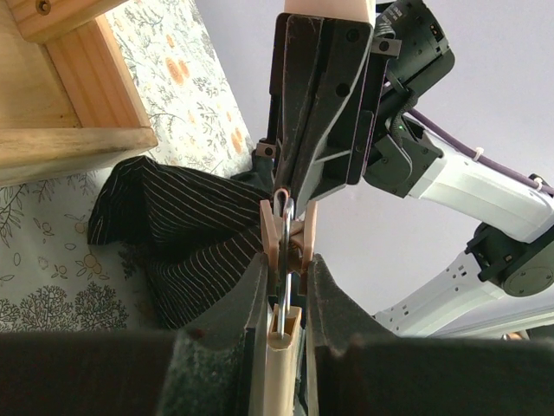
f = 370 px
Operator: In three-dimensional space, how far apart are pixel column 185, row 242 and pixel column 138, row 253? Give it in cm. Return JSON.
Robot: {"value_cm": 6.6}
Operator: What's the z-distance of pixel column 344, row 262 from the camera? Give it in cm. Return JSON.
Robot: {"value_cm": 89.9}
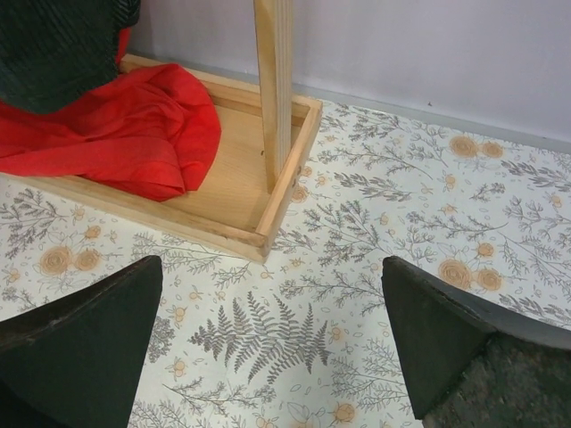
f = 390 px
Operator: In three-dimensional space, how far apart are pixel column 529, row 201 and pixel column 287, row 75? Give it in cm. Return JSON.
Robot: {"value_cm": 37.7}
Operator: What's the z-distance of pixel column 223, row 203 from the camera? Give it in cm. Return JSON.
Robot: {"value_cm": 51.6}
